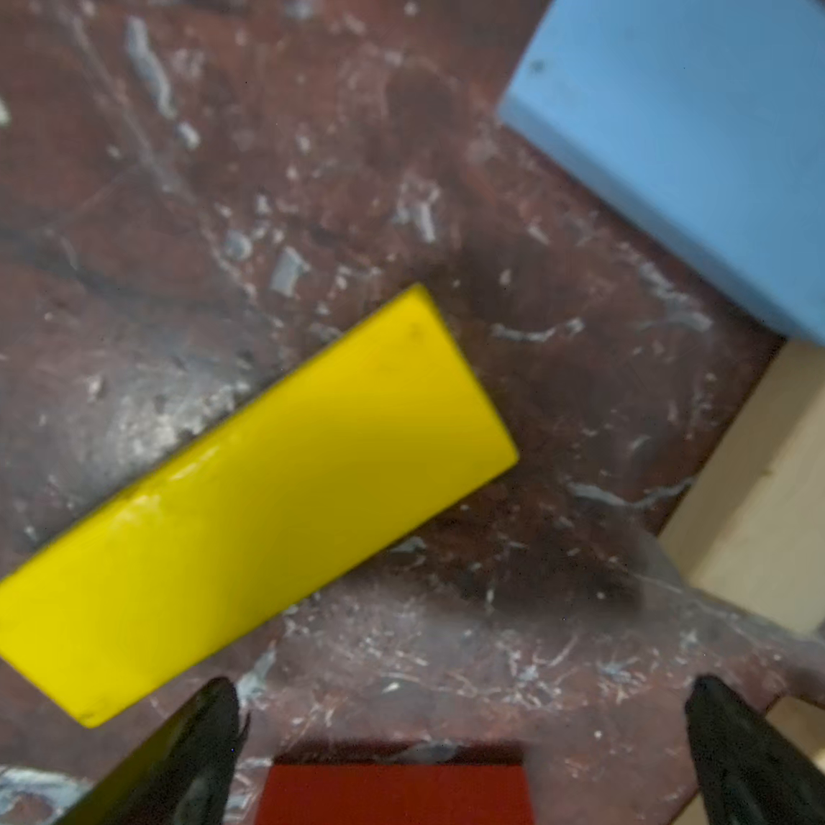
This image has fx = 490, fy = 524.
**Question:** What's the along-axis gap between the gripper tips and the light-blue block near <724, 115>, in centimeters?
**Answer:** Estimated 1.1 cm.

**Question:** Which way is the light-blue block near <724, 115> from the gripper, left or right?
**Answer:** Should be right.

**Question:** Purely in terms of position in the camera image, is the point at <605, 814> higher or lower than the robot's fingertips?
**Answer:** In the camera image, the point at <605, 814> appears lower than the robot's fingertips.

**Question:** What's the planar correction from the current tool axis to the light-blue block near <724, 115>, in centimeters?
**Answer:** It's 3.3 cm right and 9.3 cm up in the gripper's frame.

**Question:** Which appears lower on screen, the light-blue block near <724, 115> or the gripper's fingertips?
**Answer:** In the shot, the gripper's fingertips appear lower than the light-blue block near <724, 115>.

